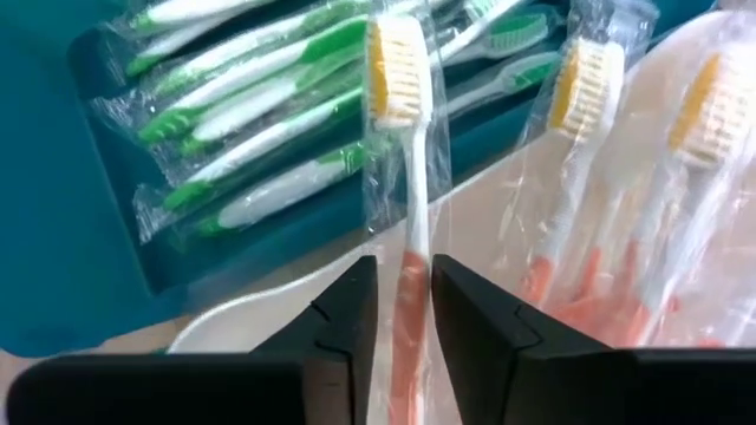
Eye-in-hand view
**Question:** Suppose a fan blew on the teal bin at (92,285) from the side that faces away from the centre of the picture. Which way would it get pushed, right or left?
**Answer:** right

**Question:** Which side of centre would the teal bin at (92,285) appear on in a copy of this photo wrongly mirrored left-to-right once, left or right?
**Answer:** right

